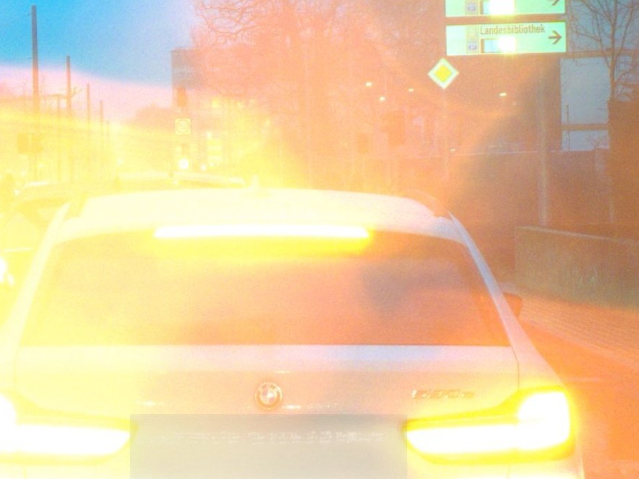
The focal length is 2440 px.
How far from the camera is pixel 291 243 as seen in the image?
6.37 m

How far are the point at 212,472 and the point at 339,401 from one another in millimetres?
368

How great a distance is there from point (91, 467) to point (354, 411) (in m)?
0.67

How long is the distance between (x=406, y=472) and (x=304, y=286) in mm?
528

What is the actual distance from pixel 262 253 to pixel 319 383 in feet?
1.20

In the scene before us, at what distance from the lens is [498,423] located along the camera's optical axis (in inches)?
243

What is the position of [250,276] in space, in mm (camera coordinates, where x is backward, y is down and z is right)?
(-6180, 93, -174)

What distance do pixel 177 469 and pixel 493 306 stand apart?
901mm

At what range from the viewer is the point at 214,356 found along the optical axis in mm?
6158

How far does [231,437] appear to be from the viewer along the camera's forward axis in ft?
20.1

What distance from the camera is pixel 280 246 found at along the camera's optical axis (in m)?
6.33

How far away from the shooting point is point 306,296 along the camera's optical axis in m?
6.22

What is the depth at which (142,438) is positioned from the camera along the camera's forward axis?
6127 millimetres

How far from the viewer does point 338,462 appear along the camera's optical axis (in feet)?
20.2

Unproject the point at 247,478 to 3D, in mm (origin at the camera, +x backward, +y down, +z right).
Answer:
(-6153, 598, -182)

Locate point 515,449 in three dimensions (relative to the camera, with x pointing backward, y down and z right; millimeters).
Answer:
(-6188, 526, 495)

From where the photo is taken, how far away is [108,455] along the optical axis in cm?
613

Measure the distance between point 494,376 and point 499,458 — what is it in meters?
0.21
